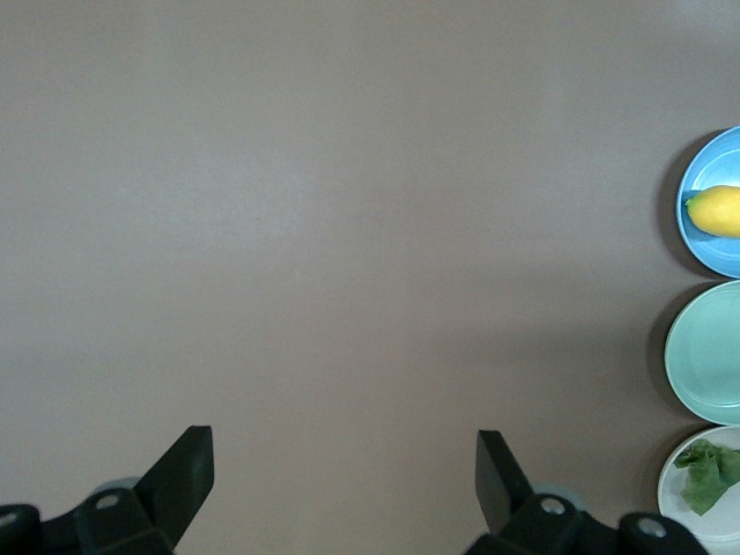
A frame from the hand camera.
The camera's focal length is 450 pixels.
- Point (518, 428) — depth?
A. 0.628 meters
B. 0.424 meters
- A.
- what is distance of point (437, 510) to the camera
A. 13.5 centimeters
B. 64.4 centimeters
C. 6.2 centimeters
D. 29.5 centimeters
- B.
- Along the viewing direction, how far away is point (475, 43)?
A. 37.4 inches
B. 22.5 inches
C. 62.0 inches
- B.
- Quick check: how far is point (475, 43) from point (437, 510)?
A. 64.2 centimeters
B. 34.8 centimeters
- A.
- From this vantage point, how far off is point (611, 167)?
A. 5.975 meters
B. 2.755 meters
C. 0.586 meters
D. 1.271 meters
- C.
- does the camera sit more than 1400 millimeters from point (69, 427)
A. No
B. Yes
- A.
